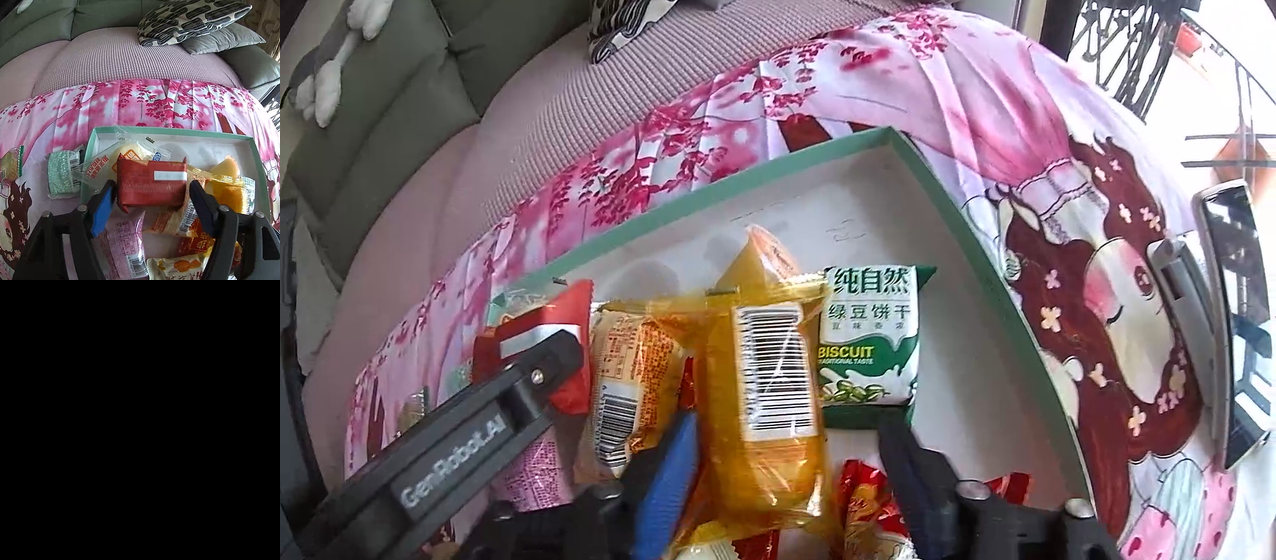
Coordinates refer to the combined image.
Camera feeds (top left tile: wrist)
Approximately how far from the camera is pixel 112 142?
0.592 feet

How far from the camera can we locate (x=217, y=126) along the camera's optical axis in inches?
9.09

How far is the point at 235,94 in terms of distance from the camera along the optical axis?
0.29 m

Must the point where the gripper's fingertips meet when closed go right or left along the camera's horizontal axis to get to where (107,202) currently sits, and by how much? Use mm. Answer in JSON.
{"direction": "left", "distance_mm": 37}

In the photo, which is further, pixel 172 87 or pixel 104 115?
pixel 172 87

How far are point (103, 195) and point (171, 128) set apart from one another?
13.1 centimetres

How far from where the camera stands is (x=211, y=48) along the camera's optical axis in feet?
1.13

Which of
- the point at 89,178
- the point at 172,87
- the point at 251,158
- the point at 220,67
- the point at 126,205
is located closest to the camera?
the point at 126,205

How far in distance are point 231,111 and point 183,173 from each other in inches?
10.45

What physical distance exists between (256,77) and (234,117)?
0.30 m

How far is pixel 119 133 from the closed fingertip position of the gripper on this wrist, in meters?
0.08

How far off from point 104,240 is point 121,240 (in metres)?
0.02

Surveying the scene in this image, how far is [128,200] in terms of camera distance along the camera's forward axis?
99mm

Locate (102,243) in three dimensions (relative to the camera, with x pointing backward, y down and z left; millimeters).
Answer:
(-95, 98, 39)

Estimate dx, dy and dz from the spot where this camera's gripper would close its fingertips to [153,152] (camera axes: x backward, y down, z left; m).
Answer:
(-0.025, -0.029, -0.004)

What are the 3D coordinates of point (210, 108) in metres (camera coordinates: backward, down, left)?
(-0.253, -0.070, -0.151)

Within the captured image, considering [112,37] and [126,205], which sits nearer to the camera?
[126,205]

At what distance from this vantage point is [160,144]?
0.20 meters

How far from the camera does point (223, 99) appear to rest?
27.9 centimetres

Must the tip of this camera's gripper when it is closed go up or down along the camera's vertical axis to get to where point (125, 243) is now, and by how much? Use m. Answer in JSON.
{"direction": "down", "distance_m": 0.053}

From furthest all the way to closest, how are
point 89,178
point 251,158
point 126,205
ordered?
point 251,158
point 89,178
point 126,205

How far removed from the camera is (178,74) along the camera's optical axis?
1.017 ft

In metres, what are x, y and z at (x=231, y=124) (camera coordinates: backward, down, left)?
(-0.239, -0.037, -0.197)

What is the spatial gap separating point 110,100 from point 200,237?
0.27 m

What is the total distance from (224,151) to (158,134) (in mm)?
129

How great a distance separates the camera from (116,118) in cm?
21.7

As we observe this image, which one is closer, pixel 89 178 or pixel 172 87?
pixel 89 178
